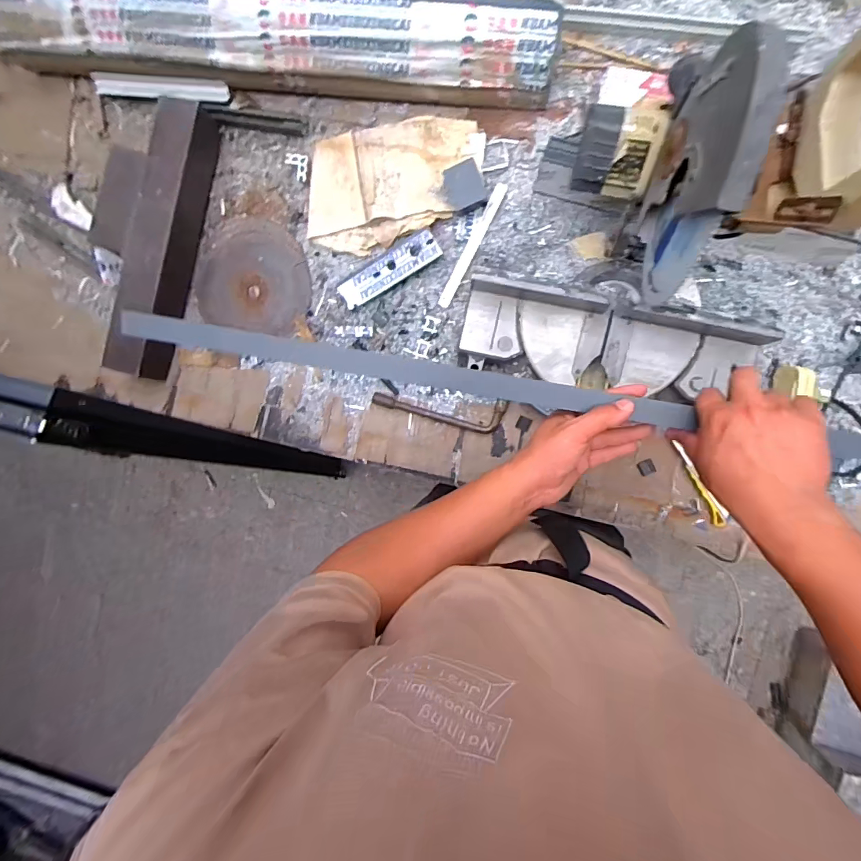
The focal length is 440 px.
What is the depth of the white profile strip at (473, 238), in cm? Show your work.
Opposite edges: (503, 183), (440, 306)
True size ≈ 25.9 cm
Apparent size = √((503 - 440)² + (306 - 183)²) = 138 px
Depth = focal length · true size / apparent size = 440 · 25.9 / 138 = 82.6 cm
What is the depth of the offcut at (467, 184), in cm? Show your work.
Opposite edges: (452, 166), (474, 209)
True size ≈ 8.9 cm
Apparent size = √((474 - 452)² + (209 - 166)²) = 48 px
Depth = focal length · true size / apparent size = 440 · 8.9 / 48 = 81.6 cm
